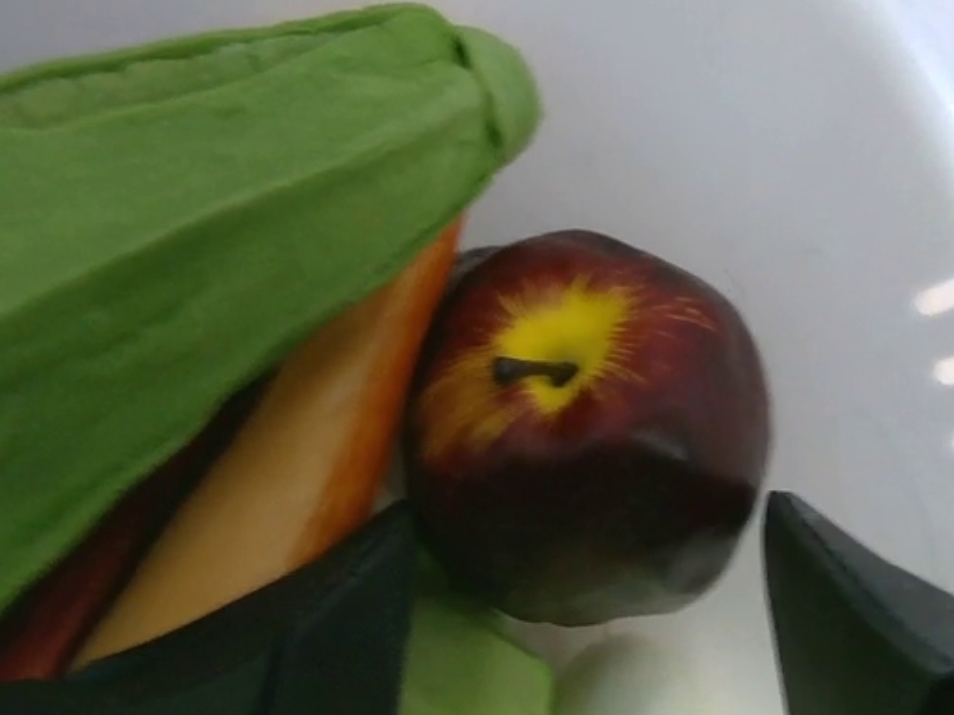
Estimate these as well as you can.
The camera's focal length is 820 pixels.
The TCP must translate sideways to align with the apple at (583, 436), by 0.2cm to the left.
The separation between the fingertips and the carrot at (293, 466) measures 5.4cm.
